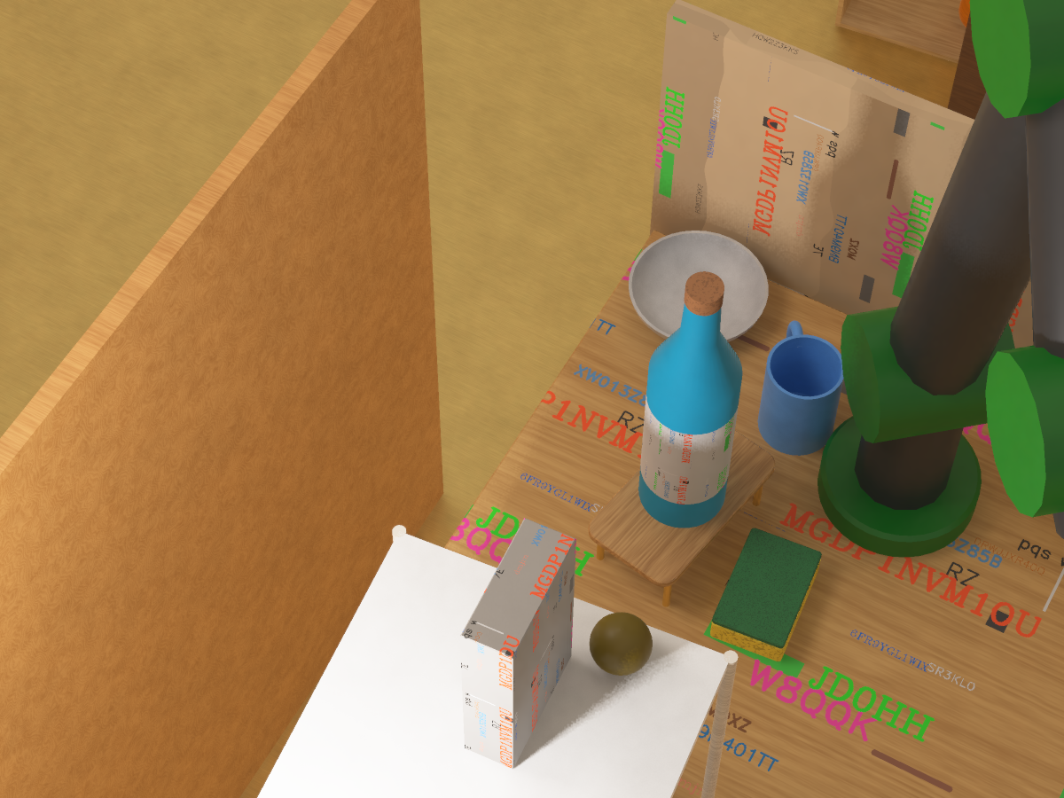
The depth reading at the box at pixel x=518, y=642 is 5 feet.
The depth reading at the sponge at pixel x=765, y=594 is 7 feet.
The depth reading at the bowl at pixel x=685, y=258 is 7 feet.
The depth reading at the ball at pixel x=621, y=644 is 6 feet.
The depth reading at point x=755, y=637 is 7 feet.
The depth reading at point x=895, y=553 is 7 feet.
